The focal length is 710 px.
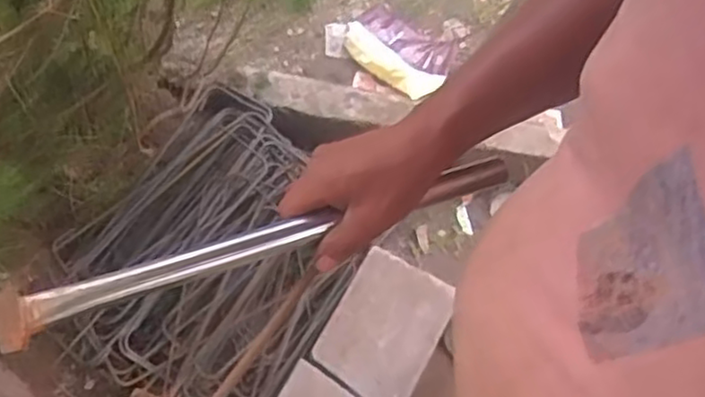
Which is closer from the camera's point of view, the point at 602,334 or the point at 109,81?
the point at 602,334

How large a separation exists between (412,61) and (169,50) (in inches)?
21.98

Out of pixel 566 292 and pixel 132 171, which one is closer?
pixel 566 292

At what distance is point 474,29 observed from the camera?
169.3 centimetres

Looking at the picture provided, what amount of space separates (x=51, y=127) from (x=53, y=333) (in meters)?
0.383

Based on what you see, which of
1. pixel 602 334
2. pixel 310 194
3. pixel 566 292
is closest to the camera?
pixel 602 334

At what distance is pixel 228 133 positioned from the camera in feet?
4.677

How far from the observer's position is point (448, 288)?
51.92 inches

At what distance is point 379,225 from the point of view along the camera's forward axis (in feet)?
1.611

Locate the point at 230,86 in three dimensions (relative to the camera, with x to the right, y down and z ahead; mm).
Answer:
(-254, -233, 1467)

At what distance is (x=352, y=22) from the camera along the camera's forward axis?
5.506ft

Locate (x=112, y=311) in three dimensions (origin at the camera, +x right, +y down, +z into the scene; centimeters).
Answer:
(-42.6, 20.0, 124.3)

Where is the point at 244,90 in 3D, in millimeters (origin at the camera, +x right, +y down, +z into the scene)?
(-227, -227, 1475)

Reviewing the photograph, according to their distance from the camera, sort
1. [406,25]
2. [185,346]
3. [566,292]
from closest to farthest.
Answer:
[566,292], [185,346], [406,25]

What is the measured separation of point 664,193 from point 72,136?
4.085 ft

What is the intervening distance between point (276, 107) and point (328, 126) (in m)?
0.117

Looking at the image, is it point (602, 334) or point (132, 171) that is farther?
point (132, 171)

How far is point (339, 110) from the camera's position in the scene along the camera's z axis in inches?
58.59

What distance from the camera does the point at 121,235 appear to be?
133.2 centimetres

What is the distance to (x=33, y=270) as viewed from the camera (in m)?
1.240

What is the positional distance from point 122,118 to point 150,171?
0.382 ft

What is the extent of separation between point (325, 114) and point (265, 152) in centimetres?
16.6

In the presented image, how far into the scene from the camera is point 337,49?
1.632m
